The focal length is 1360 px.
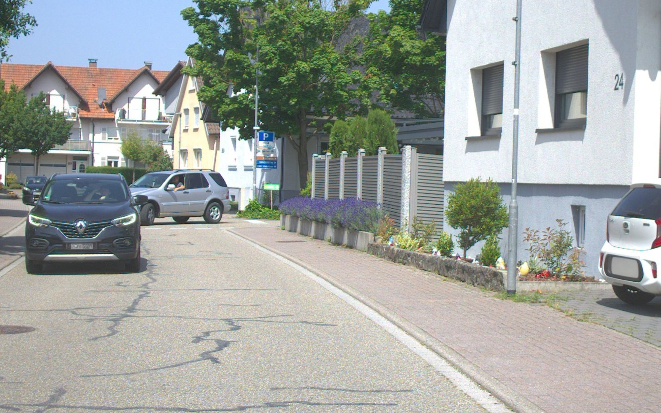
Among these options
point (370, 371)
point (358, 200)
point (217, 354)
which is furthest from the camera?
point (358, 200)

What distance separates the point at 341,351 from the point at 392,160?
1719 cm

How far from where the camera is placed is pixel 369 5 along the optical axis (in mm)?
52947

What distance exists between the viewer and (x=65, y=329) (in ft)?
43.1

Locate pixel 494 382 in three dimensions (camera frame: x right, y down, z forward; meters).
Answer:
(1.22, 1.30, 10.12)

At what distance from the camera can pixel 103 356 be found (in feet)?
37.0

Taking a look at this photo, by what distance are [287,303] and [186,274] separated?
204 inches

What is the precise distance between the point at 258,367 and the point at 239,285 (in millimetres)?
7911

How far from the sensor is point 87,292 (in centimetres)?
1757

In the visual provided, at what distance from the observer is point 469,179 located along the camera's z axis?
986 inches

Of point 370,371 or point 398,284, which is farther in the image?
point 398,284

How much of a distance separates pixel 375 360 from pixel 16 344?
325 centimetres

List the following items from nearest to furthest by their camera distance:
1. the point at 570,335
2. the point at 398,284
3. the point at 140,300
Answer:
the point at 570,335 < the point at 140,300 < the point at 398,284

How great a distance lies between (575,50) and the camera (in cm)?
2035

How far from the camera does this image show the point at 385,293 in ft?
55.5

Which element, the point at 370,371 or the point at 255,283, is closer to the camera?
the point at 370,371

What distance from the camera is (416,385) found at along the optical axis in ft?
32.6

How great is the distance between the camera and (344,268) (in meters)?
21.6

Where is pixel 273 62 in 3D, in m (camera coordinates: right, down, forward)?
(-2.07, -5.19, 49.50)

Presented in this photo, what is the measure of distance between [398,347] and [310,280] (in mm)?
7406

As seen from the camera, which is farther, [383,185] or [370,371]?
[383,185]

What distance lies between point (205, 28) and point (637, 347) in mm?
41821

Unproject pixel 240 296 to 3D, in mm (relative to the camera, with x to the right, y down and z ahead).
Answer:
(-1121, 1112, 16887)
